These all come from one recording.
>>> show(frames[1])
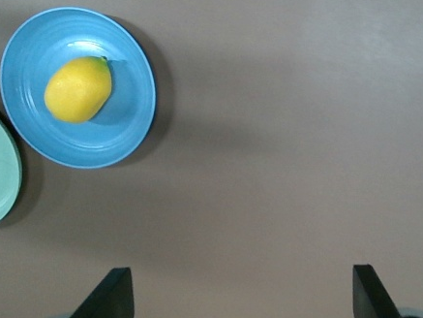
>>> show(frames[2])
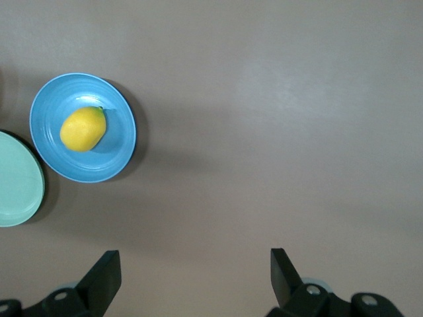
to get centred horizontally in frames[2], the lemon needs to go right.
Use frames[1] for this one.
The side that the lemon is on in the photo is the left.
